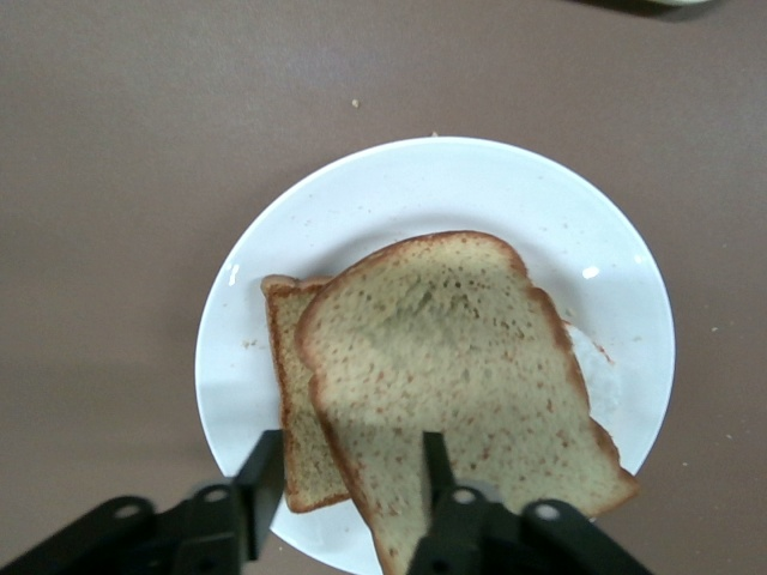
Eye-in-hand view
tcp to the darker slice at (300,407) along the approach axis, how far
38 millimetres.
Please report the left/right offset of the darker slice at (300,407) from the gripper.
Left: 26 millimetres.
